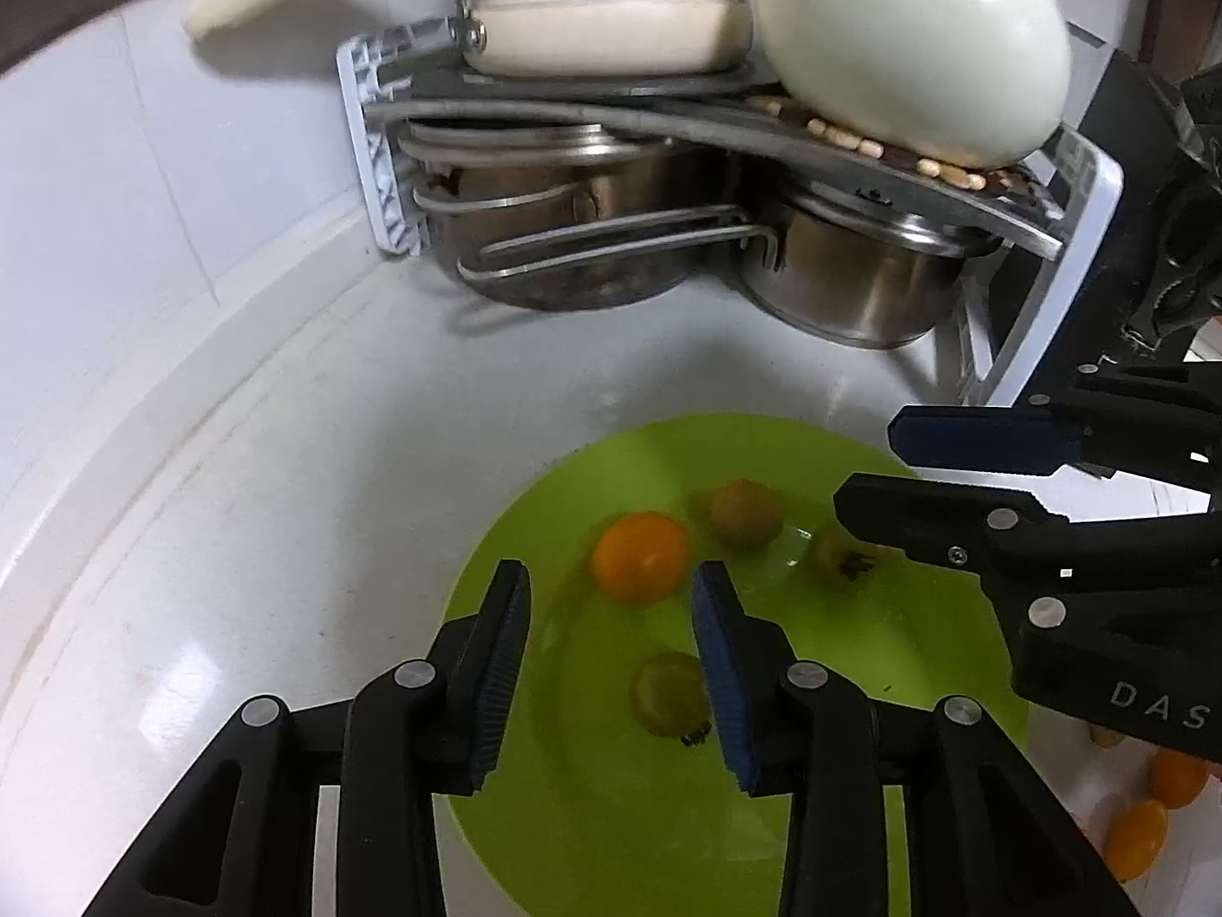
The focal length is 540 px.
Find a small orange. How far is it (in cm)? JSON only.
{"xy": [638, 561], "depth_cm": 17.7}
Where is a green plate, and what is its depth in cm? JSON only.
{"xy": [618, 835], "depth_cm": 13.3}
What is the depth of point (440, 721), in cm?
7.0
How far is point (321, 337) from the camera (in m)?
0.302
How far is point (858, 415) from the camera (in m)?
0.258
